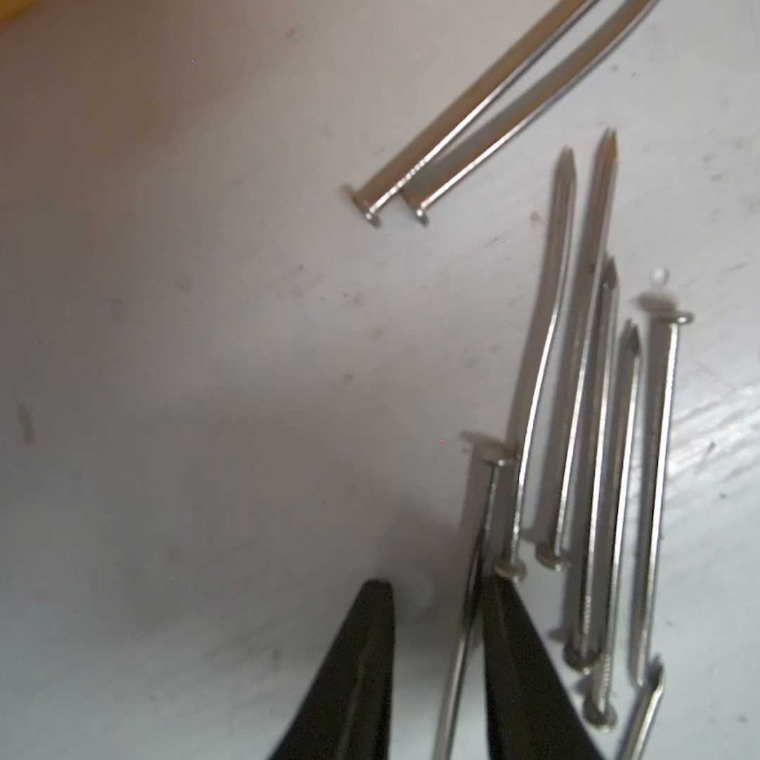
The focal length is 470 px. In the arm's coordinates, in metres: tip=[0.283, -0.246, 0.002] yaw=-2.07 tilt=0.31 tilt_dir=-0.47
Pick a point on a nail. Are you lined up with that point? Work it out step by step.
Nail: pixel (572, 390)
Where the gripper would land: (443, 597)
Error right in the picture: about 0.024 m
Error up in the picture: about 0.042 m
Picture right, in the arm's axes = (cos(yaw), sin(yaw)) = (cos(-2.07), sin(-2.07)) = (-0.479, -0.878)
Picture up, in the arm's axes = (-sin(yaw), cos(yaw)) = (0.878, -0.479)
Move = error right * picture right + error up * picture up = 0.024 * (-0.479, -0.878) + 0.042 * (0.878, -0.479) = (0.025, -0.041) m
Goal = tip + move = (0.283, -0.246) + (0.025, -0.041) = (0.308, -0.287) m
Length of the move = sqrt(0.025^2 + (-0.041)^2) = 0.048 m
Lined up (within 0.02 m)? 0.048 >= 0.02, so no
